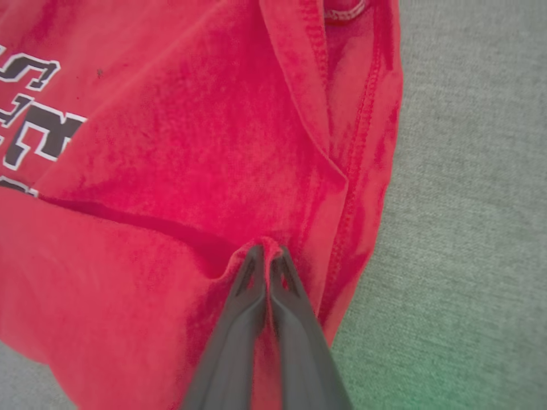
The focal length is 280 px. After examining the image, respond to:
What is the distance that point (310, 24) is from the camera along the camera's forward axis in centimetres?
8.8

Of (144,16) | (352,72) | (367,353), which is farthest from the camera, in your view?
(144,16)

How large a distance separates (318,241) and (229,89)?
0.216ft

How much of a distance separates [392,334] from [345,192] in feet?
0.17

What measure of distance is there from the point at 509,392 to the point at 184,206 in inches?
5.19

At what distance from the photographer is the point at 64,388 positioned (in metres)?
0.12

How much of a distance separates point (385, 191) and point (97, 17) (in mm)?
200

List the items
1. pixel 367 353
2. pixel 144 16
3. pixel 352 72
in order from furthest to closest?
pixel 144 16 > pixel 352 72 > pixel 367 353

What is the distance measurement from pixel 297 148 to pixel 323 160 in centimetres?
1.1

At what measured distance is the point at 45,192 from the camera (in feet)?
0.41

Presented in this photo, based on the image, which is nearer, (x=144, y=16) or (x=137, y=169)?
(x=137, y=169)

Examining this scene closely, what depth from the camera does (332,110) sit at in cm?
11.6

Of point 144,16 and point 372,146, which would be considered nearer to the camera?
point 372,146

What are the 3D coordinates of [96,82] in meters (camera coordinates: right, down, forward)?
(-0.095, -0.066, 0.145)

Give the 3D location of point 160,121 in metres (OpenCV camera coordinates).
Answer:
(-0.045, -0.033, 0.110)

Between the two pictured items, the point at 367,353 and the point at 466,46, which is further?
the point at 466,46

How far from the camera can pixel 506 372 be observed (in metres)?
0.09

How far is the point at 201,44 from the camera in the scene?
0.10 metres

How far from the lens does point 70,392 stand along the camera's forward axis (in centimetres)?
11.6

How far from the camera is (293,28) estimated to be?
0.283 ft

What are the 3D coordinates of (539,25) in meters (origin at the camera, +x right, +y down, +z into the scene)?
(0.120, -0.081, 0.122)

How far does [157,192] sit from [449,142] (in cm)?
12.3

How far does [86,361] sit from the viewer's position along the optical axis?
0.11m
